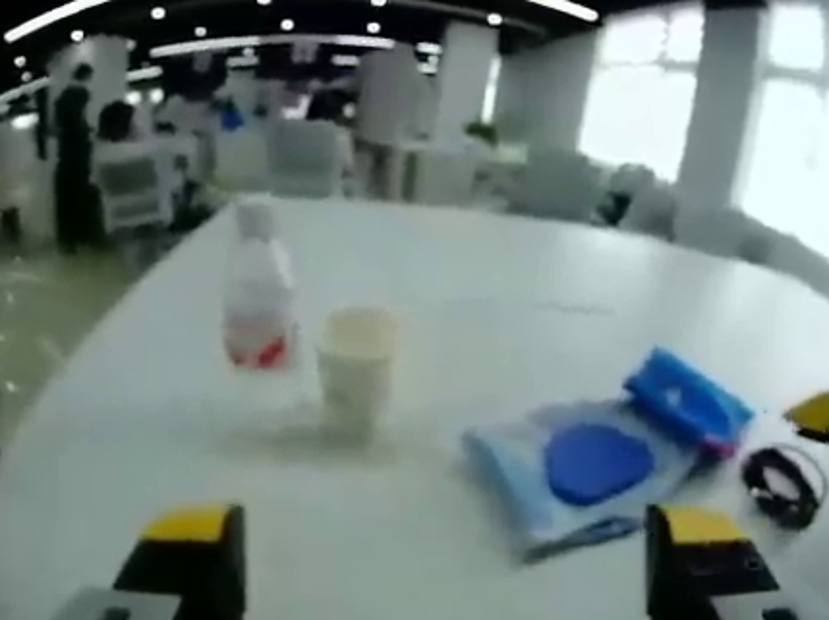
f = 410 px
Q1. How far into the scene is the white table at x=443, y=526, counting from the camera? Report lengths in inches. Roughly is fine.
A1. Depth: 10 inches.

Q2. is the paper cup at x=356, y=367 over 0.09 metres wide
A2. no

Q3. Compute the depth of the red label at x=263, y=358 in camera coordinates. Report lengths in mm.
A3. 260 millimetres or so.

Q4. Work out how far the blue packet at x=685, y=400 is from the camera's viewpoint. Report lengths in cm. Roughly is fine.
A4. It's 35 centimetres away.

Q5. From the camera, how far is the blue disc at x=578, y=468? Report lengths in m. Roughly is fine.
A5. Roughly 0.30 metres.

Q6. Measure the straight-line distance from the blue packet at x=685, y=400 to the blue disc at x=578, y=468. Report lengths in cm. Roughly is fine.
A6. About 15 centimetres apart.

